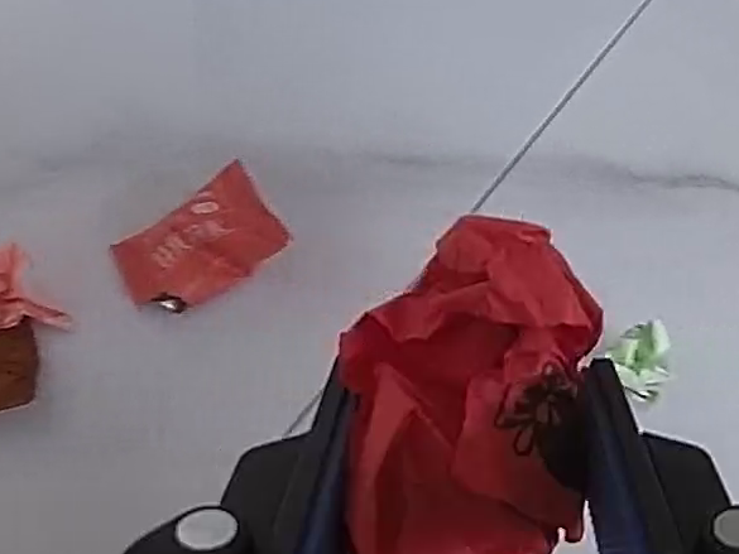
For an observer way out past the crumpled red paper wad and the orange foil sachet at x=197, y=251, facing the camera, which would be the background object, the orange foil sachet at x=197, y=251 or the crumpled red paper wad? -> the crumpled red paper wad
Does `assert z(the crumpled red paper wad) >= z(the orange foil sachet at x=197, y=251)` pass, with z the distance along the camera's optical axis? -> no
Suppose the orange foil sachet at x=197, y=251 gets flicked horizontally so it leaves the picture as soon as possible. Does it go right or left? -> left
If someone who confuses left with right were asked to point at the object on the right here, which would they point at, the orange foil sachet at x=197, y=251 or the crumpled red paper wad? -> the orange foil sachet
